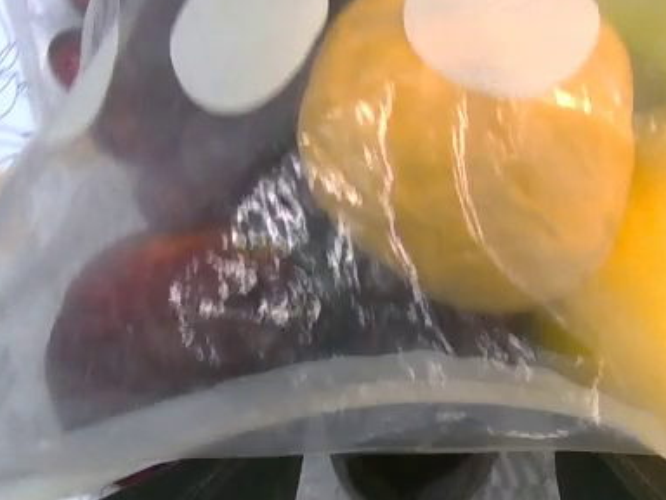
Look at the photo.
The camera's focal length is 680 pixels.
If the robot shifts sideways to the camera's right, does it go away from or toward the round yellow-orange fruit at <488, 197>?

toward

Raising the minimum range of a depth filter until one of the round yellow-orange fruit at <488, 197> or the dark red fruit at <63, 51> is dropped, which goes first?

the round yellow-orange fruit

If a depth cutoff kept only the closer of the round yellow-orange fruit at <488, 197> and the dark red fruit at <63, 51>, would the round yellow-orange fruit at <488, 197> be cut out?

no

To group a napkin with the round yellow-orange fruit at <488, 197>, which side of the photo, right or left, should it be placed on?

right

